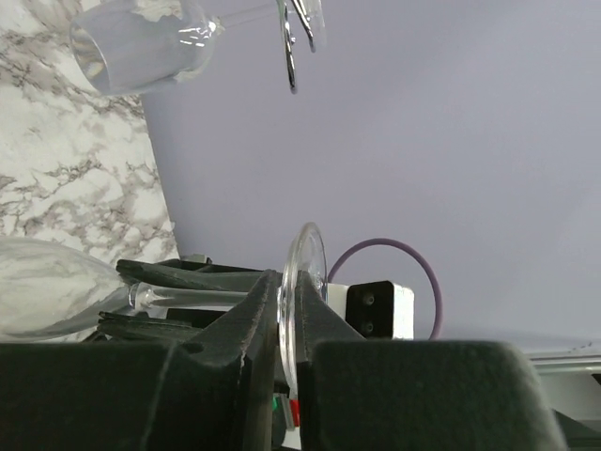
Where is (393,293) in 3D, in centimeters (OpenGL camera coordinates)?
(5.8, -4.1, -23.5)

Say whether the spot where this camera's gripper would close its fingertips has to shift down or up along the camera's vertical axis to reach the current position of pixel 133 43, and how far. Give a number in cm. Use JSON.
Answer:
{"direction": "up", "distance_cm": 15.3}

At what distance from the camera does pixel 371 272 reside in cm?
73.9

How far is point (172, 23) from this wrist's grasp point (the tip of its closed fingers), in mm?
222

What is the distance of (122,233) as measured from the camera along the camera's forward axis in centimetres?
55.6

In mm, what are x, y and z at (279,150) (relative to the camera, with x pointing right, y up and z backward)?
(-45, 146, -682)

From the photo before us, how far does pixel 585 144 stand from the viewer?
0.611 metres

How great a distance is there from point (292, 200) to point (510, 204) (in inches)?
15.66

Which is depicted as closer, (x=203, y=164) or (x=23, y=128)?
(x=23, y=128)

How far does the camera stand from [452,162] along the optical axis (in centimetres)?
64.7

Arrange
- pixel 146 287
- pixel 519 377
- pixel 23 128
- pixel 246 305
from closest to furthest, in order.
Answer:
pixel 519 377 → pixel 246 305 → pixel 146 287 → pixel 23 128

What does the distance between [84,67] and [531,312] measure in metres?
0.814

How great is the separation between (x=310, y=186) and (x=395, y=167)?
0.524 ft

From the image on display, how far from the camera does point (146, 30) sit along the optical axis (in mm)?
261

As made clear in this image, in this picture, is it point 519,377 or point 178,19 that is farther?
point 178,19

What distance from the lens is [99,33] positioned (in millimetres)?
265

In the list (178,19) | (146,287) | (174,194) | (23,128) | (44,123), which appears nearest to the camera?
(146,287)

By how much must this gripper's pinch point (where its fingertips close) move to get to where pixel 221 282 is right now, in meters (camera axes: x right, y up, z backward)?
(-0.035, -0.007, -0.036)

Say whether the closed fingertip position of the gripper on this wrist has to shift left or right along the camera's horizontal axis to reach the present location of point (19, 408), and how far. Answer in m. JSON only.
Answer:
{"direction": "left", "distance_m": 0.017}

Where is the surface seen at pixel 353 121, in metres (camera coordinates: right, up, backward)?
(0.088, 0.191, -0.648)

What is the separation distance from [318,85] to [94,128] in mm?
361

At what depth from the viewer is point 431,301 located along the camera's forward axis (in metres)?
0.744

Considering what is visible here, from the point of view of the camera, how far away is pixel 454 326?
0.754m

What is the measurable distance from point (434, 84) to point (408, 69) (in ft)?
0.159

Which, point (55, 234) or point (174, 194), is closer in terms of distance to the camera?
point (55, 234)

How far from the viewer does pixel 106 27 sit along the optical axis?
264mm

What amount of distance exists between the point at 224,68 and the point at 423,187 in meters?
0.415
